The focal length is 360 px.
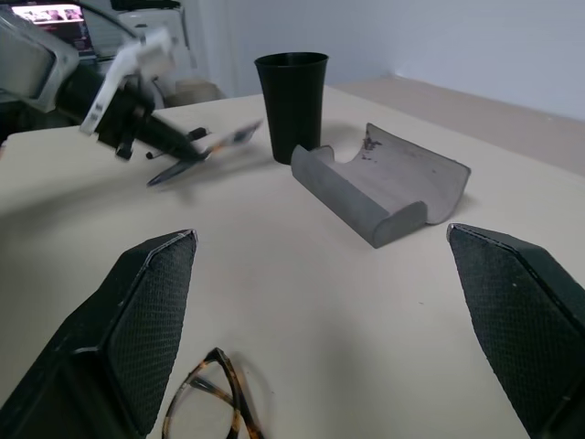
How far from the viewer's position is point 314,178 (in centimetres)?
35.8

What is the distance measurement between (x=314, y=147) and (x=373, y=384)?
0.983ft

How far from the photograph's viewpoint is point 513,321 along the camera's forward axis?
72 mm

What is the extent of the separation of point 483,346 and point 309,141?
1.179 ft

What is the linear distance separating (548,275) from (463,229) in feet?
0.098

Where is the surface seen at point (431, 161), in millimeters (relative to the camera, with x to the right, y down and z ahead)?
(138, -55, 348)

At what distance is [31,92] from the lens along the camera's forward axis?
29.7 centimetres

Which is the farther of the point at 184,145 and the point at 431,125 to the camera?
the point at 431,125

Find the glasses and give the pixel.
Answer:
(216, 402)

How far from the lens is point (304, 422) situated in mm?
175

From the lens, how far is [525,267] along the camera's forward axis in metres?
0.069

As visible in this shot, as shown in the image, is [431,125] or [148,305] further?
[431,125]

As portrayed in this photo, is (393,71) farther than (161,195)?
Yes

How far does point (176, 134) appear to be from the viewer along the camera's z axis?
37.5 cm

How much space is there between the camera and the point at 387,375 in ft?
0.622

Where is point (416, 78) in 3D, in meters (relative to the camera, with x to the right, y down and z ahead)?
(0.270, -0.298, 0.761)

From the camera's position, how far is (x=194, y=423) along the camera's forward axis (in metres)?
0.178

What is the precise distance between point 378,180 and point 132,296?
342 millimetres
